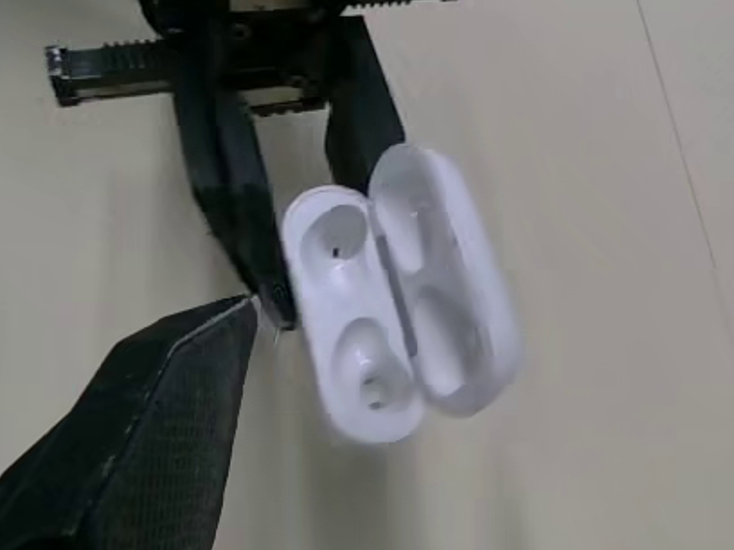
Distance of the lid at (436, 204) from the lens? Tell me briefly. Roughly 136 mm.
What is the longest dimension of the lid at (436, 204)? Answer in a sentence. That's around 54 mm.
